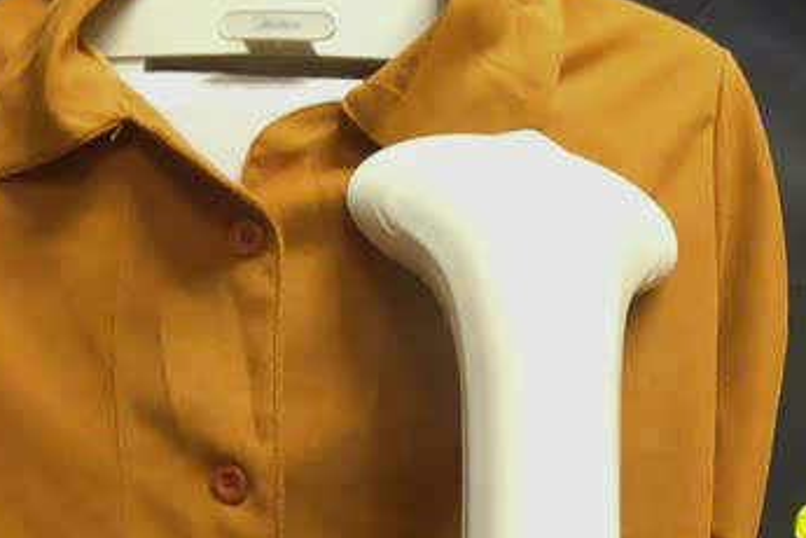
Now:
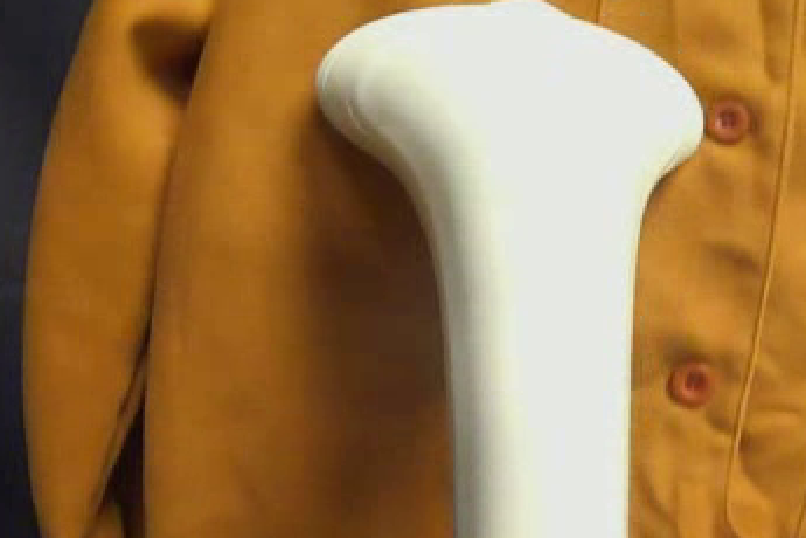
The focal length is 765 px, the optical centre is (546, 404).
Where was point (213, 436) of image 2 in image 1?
out of view
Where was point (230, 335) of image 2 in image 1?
out of view
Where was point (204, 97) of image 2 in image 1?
out of view
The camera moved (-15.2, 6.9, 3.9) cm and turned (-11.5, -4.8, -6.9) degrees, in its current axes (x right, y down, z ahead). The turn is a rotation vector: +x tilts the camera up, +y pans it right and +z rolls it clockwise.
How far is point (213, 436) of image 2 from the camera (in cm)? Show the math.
In image 1: out of view, so can't triangulate
Depth by eye ≈ 24.6 cm
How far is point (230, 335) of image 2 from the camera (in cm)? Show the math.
In image 1: out of view, so can't triangulate
Depth by eye ≈ 23.5 cm
